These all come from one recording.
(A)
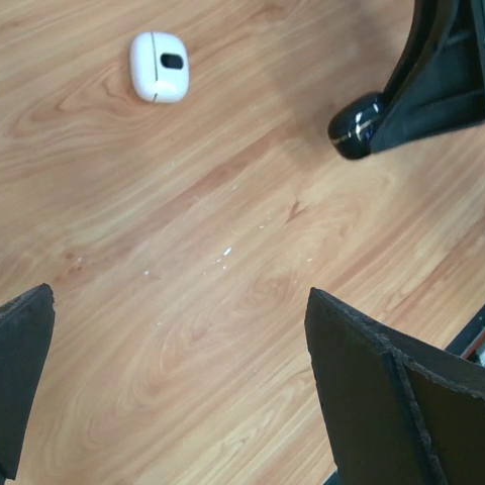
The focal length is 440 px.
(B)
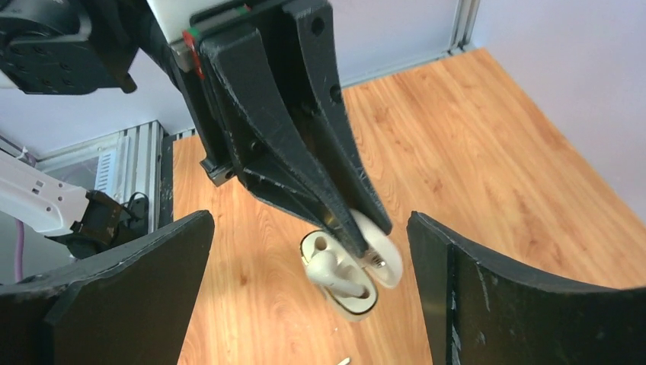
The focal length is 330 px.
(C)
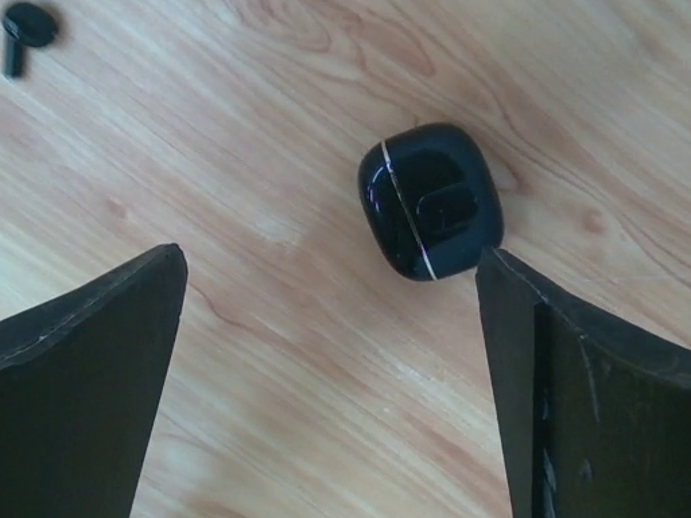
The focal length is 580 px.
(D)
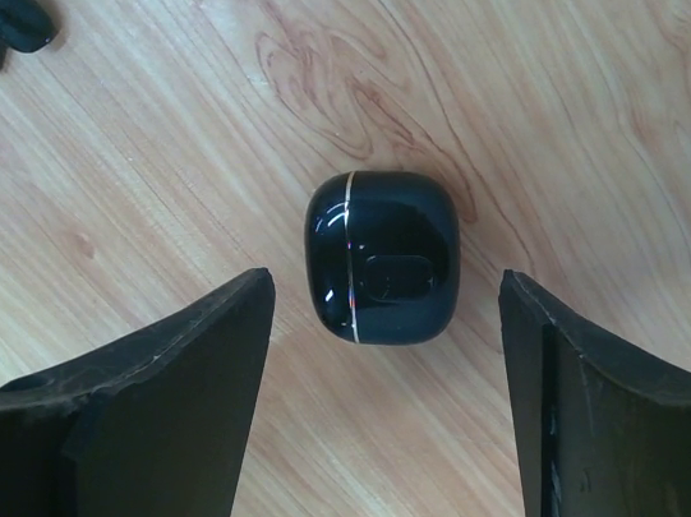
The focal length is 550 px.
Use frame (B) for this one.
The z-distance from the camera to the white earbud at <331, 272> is 16.7cm.
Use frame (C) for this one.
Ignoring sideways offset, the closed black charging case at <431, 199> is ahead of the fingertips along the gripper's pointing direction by 4.1cm.
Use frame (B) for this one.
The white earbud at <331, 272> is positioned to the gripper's right.
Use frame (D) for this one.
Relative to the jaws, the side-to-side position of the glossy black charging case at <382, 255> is 0.1cm to the right.
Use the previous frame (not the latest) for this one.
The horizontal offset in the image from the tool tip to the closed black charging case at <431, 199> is 3.4cm to the right.
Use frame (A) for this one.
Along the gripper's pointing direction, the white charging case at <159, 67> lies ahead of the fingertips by 23.0cm.
